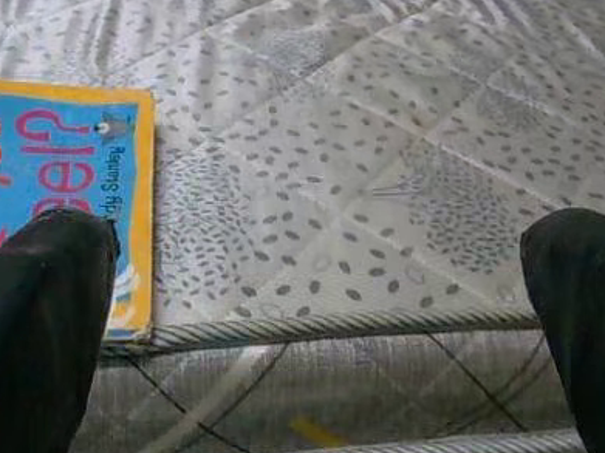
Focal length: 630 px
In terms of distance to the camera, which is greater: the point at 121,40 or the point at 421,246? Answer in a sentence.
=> The point at 121,40 is farther.
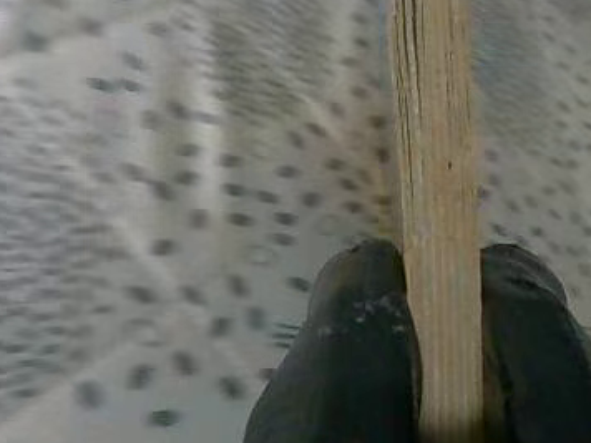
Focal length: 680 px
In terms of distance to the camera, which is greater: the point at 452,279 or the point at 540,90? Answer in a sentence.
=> The point at 540,90 is farther.
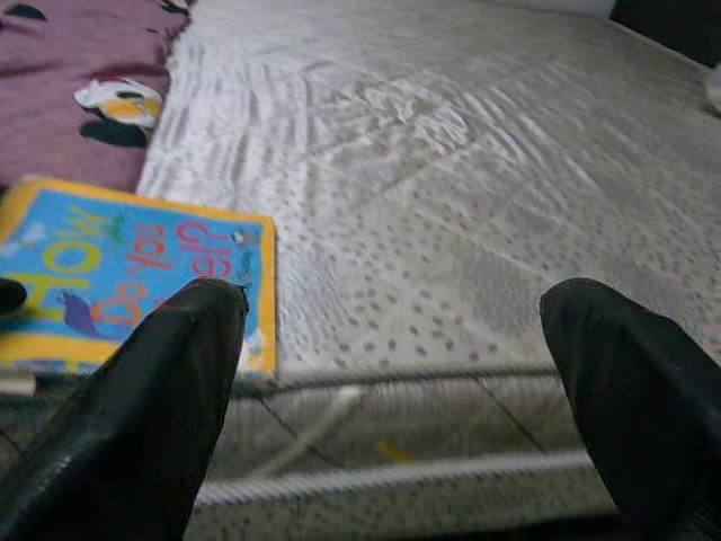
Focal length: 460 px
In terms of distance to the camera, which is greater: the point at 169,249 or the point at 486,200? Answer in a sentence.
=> The point at 486,200 is farther.
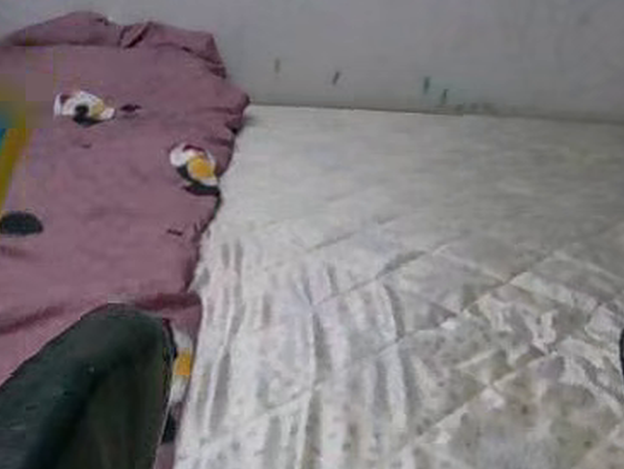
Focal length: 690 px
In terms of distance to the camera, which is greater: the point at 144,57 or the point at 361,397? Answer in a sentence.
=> The point at 144,57 is farther.
